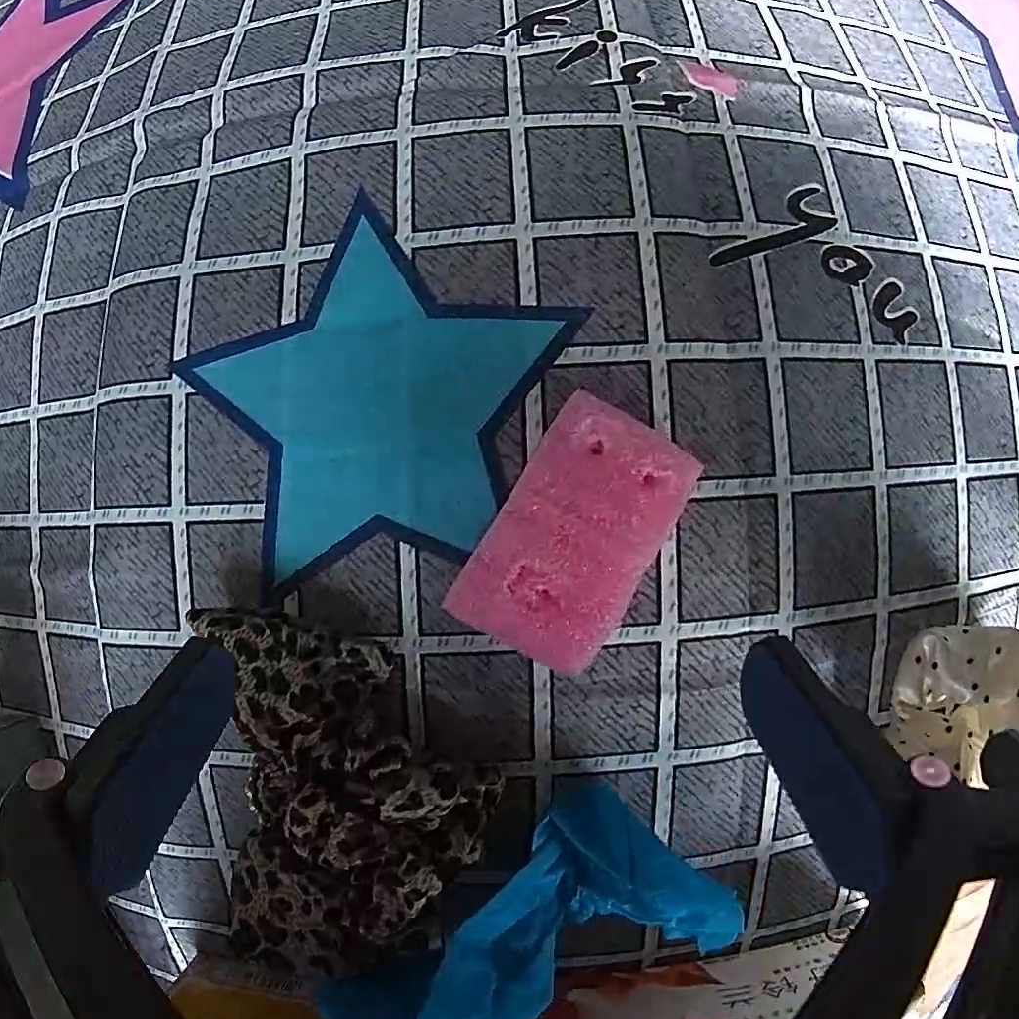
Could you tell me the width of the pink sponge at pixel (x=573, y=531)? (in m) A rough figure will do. I'd say 0.04 m.
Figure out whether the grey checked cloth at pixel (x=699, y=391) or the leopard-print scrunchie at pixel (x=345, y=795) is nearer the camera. The leopard-print scrunchie.
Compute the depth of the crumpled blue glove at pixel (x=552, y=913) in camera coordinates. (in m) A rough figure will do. The crumpled blue glove at pixel (x=552, y=913) sits about 0.15 m away.
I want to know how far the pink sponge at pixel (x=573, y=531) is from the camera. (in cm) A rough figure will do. I'd estimate 16 cm.
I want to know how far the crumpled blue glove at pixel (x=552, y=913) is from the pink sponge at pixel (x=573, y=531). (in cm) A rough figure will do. I get 12 cm.
